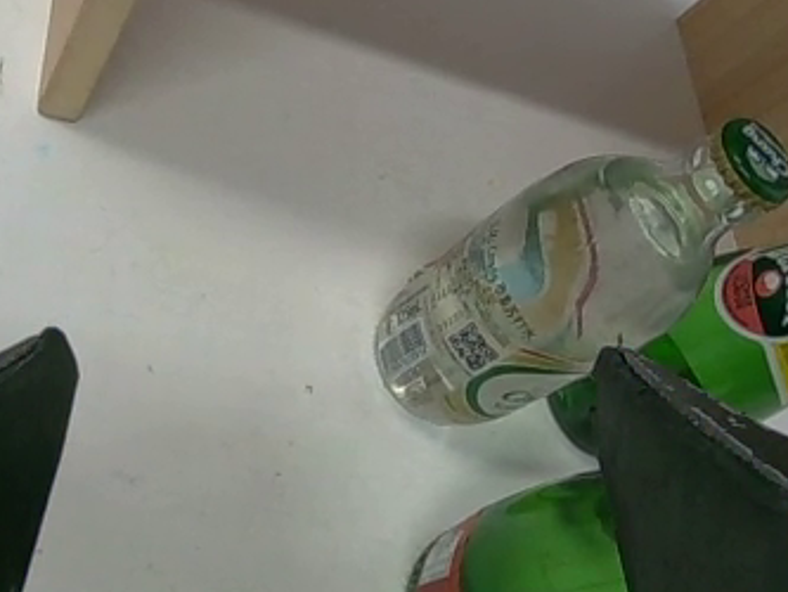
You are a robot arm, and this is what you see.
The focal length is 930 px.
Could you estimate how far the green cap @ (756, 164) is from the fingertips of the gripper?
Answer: 16 cm
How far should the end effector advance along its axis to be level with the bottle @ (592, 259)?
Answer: 9 cm
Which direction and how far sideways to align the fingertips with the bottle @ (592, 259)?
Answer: right by 7 cm
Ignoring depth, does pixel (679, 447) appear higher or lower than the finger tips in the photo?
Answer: lower
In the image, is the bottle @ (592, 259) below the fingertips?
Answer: no
